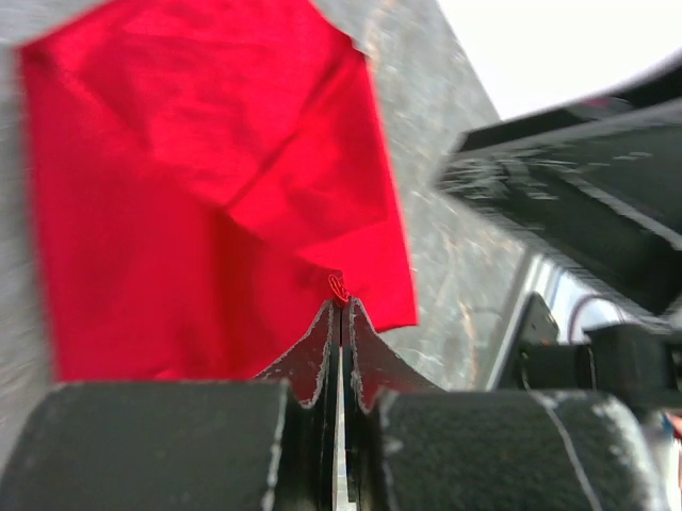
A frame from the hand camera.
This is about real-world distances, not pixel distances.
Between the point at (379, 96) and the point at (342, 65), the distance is 56 mm.
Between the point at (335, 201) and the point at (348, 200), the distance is 14 mm.
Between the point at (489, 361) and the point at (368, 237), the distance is 203 mm.
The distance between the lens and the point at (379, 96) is 391 mm.
